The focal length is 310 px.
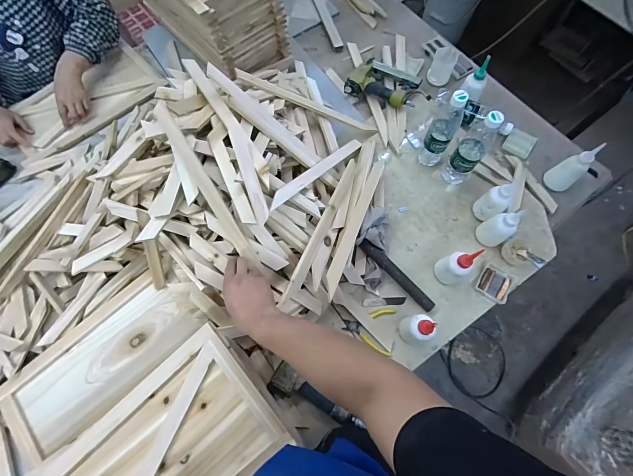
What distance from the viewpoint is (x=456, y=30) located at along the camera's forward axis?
1829 millimetres

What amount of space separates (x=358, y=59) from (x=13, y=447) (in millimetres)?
1295

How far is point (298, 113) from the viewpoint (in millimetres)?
808

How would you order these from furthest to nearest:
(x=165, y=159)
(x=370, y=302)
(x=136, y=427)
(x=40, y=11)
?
1. (x=40, y=11)
2. (x=370, y=302)
3. (x=165, y=159)
4. (x=136, y=427)

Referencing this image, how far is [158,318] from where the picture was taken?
71.0 cm

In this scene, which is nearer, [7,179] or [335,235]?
[335,235]

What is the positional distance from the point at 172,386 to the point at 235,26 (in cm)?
81.7

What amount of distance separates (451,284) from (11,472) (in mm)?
996

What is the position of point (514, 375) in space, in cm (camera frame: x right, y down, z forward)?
(79.4, 55.1, 125.7)

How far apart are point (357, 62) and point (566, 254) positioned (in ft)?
4.34

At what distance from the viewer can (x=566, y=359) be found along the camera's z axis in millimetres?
1196

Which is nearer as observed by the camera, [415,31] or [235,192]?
[235,192]

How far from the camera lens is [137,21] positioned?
1738 mm

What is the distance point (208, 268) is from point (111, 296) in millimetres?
294

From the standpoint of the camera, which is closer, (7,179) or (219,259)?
(219,259)

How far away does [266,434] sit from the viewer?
0.52 m

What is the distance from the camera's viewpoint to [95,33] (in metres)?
0.86

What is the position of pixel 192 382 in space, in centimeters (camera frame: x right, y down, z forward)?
(-21.6, 25.2, 54.6)

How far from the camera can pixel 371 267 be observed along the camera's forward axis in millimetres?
732

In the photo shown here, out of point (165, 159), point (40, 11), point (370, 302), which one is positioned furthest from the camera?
point (40, 11)

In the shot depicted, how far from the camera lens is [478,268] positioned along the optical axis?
2.469 ft

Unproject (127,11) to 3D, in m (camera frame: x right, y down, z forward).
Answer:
(-1.042, -1.244, 1.728)

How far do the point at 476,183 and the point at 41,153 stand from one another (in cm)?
118.0
